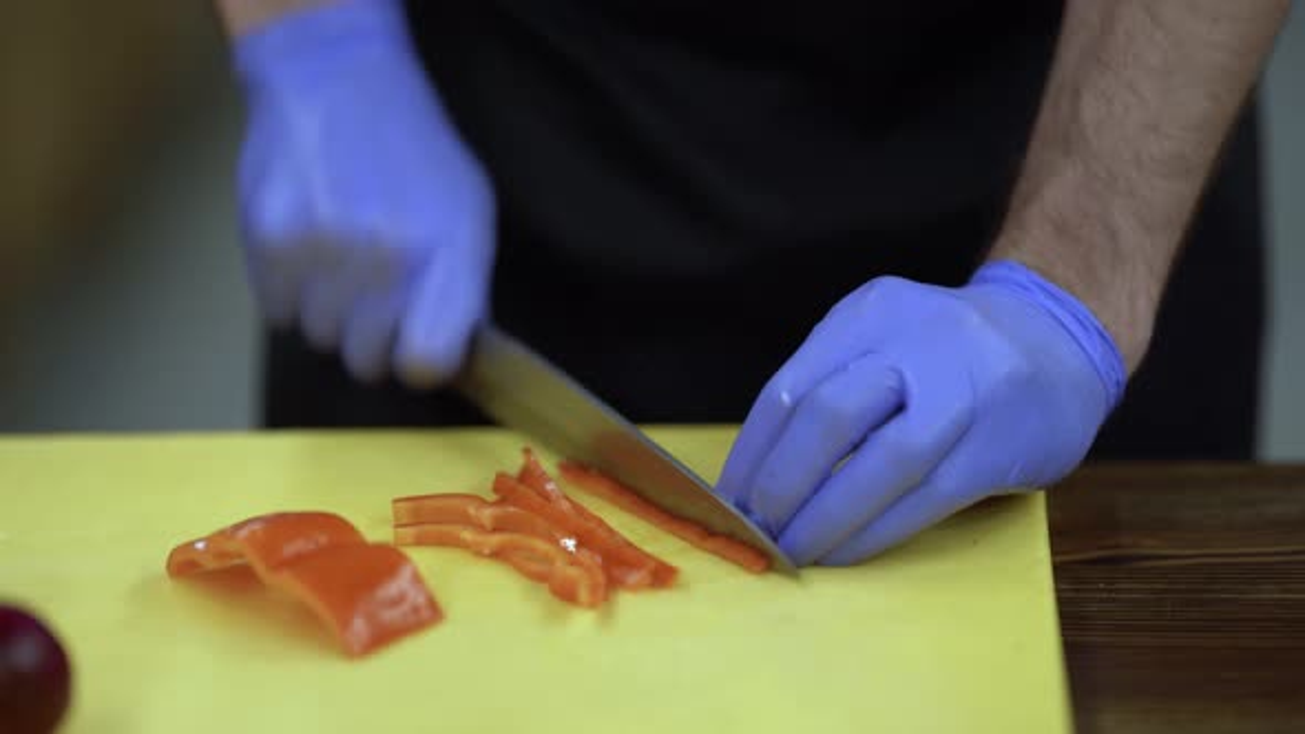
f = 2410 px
How wide is the blue latex glove at (921, 412) from the gripper's point of view? Tell me briefly.
Close to 8.9 centimetres.
Actual length of the red bell pepper slice at (321, 573), please. Tell me briefly.
It's 9.8 centimetres long.
